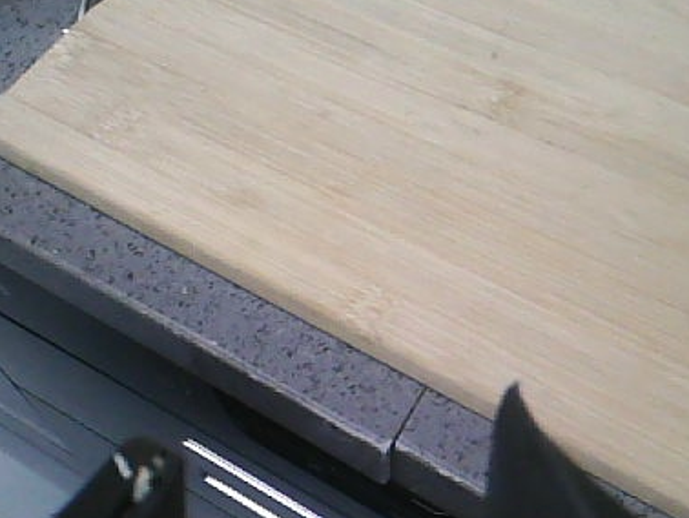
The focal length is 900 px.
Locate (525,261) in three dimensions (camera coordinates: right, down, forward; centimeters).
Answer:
(6.6, 0.1, 33.0)

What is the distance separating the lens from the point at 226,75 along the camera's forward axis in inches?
14.95

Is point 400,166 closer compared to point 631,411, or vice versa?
point 631,411

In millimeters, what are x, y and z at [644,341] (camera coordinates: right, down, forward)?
(102, 28, 313)

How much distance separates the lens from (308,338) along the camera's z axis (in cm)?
33.3

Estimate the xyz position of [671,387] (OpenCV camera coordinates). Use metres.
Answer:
(0.108, 0.043, 0.304)

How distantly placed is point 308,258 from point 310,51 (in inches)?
4.08

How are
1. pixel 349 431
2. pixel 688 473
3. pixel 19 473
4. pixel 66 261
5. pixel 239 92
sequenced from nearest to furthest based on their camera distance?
pixel 688 473
pixel 349 431
pixel 66 261
pixel 239 92
pixel 19 473

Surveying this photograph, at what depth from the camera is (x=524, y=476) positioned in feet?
0.319

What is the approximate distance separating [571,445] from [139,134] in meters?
0.205

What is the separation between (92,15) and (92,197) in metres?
0.096

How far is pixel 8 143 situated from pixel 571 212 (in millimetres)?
226

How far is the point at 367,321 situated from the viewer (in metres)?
0.319

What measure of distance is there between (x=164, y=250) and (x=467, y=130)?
130 mm

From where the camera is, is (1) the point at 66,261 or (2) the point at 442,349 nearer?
(2) the point at 442,349

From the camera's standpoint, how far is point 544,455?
102 mm

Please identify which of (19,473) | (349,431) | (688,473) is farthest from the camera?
(19,473)

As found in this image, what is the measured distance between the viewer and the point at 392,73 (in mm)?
378

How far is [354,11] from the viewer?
0.398m

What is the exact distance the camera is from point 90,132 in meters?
0.365

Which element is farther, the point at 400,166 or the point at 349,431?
the point at 400,166

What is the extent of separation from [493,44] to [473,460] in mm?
179

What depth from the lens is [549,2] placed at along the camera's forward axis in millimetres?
398
